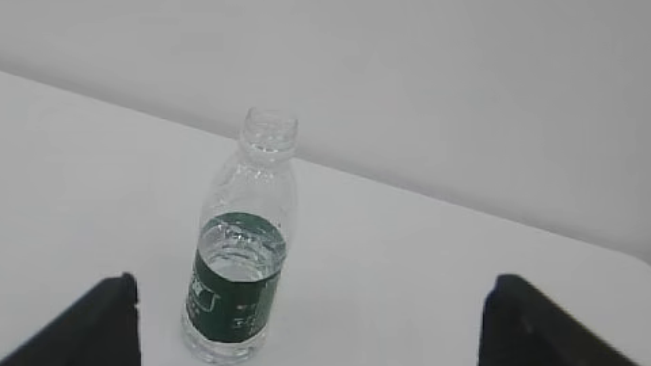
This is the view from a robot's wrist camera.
With the gripper as reference, the bottle at (x=238, y=266) sits to the left.
The approach depth from the fingertips to the bottle at (x=238, y=266) is about 229 mm.
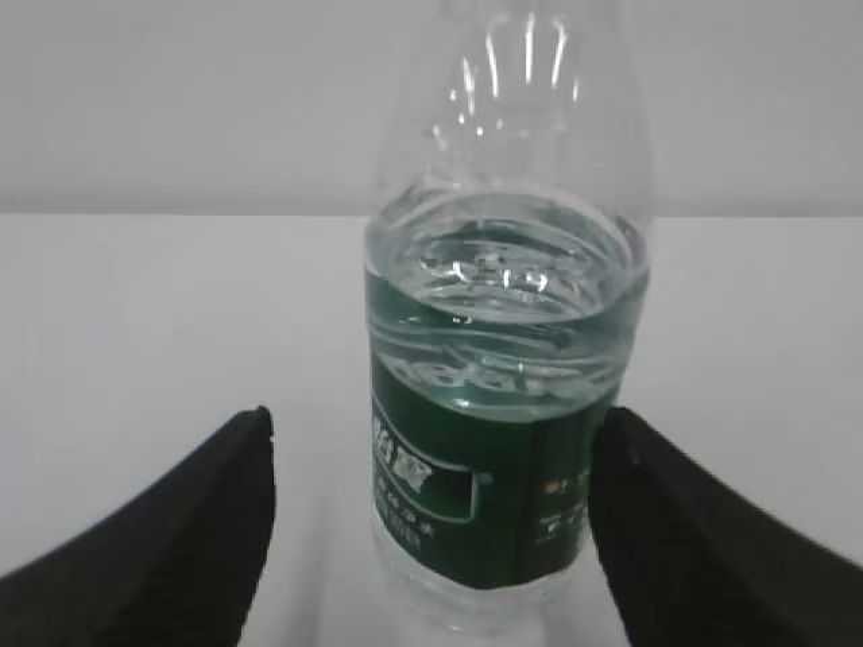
With the gripper as reference, the bottle at (x=506, y=391) sits to the right.
The approach depth from the fingertips to the bottle at (x=506, y=391) is about 9 mm.
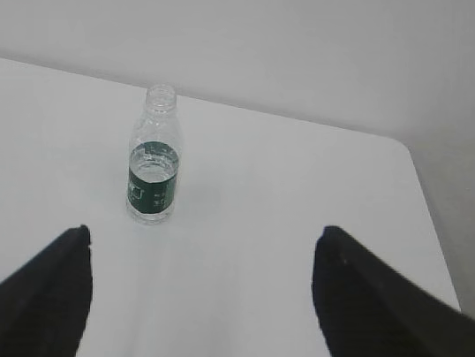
With the gripper as reference, the bottle at (x=154, y=158) sits to the left.
The approach depth from the fingertips to the bottle at (x=154, y=158) is about 306 mm.
